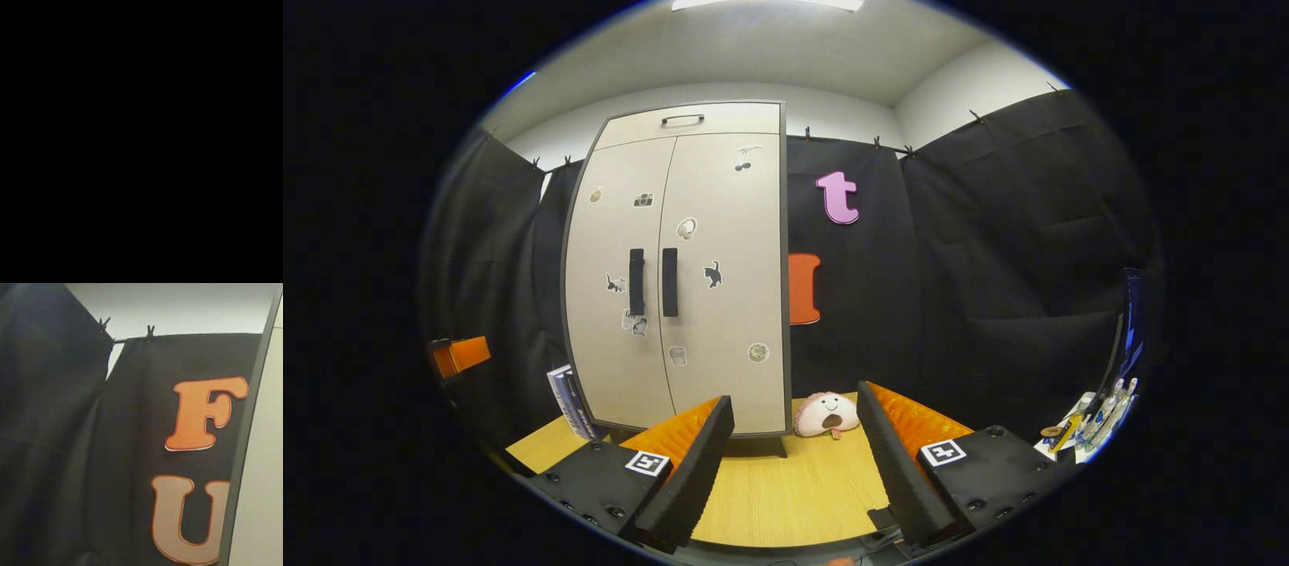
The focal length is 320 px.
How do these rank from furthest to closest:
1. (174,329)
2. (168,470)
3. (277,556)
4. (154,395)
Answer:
(174,329) → (154,395) → (168,470) → (277,556)

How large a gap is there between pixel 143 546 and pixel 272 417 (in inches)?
30.61

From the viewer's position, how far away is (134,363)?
137.1 centimetres

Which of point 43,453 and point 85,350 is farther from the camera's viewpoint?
point 85,350

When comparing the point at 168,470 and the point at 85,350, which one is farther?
the point at 85,350

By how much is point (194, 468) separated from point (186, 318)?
2.824ft

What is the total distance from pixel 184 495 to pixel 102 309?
1.32 m

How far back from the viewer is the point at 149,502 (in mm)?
1085

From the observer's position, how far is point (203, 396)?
115.4 cm

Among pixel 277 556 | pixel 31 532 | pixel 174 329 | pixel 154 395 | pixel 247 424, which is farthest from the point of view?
pixel 174 329

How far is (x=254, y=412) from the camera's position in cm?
50.6

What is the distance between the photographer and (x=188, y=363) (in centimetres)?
125.3

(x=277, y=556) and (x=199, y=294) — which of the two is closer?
(x=277, y=556)

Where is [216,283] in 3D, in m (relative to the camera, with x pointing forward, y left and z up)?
(1.529, -0.292, 0.882)

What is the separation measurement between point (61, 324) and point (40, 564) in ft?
3.00

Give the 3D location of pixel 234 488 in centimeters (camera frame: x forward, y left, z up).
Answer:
(46.6, -14.6, -11.4)

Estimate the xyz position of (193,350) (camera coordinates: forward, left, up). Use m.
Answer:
(1.276, -0.189, 0.350)

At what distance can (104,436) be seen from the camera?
1.27 metres

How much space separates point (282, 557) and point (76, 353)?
1086 mm

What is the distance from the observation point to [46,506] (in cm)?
101.5

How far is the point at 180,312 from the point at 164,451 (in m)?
0.83

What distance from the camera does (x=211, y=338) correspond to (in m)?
1.27

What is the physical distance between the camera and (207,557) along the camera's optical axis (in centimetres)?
92.0
